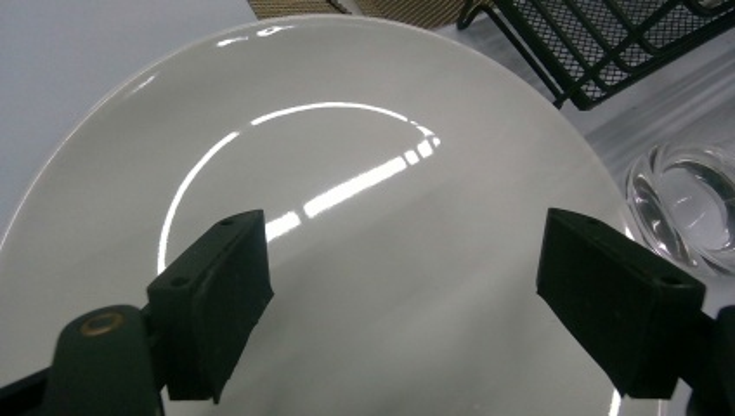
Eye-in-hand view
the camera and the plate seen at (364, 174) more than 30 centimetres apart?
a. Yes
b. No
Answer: b.
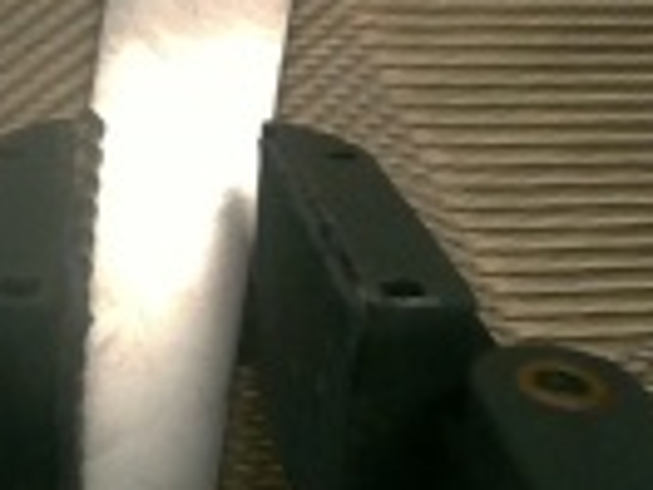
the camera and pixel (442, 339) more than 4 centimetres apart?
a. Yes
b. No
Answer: a.
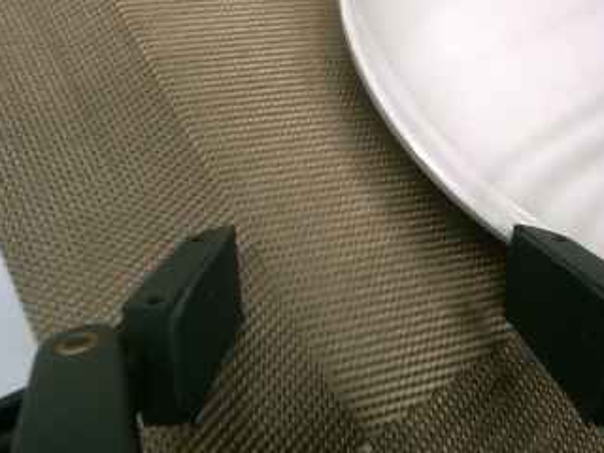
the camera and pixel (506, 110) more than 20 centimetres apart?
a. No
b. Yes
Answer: a.
